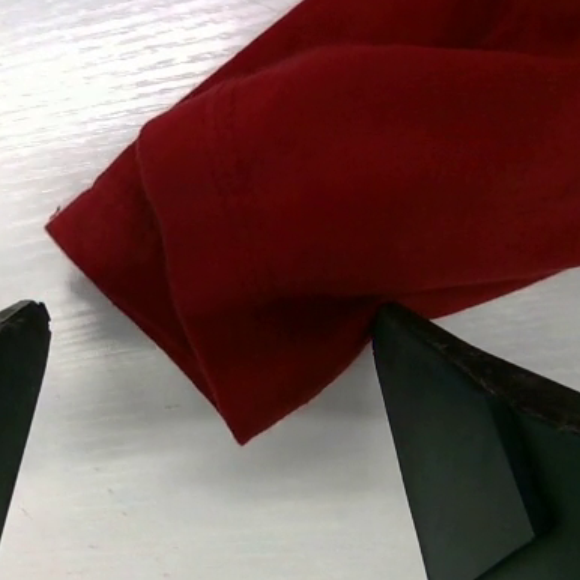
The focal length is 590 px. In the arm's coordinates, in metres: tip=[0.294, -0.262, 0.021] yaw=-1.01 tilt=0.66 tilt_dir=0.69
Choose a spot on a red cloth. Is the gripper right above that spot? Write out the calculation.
Red cloth: at (471, 122)
Spot straight below the gripper: (209, 316)
Error right in the picture ~ 0.057 m
Error up in the picture ~ 0.048 m
Picture right, in the arm's axes = (cos(yaw), sin(yaw)) = (cos(-1.01), sin(-1.01)) = (0.532, -0.847)
Picture up, in the arm's axes = (-sin(yaw), cos(yaw)) = (0.847, 0.532)
Move = error right * picture right + error up * picture up = 0.057 * (0.532, -0.847) + 0.048 * (0.847, 0.532) = (0.071, -0.023) m
Target = tip + move = (0.294, -0.262) + (0.071, -0.023) = (0.365, -0.285) m
Distance to move = sqrt(0.071**2 + (-0.023)**2) = 0.075 m
Lined up (within 0.02 m)? 0.075 >= 0.02, so no
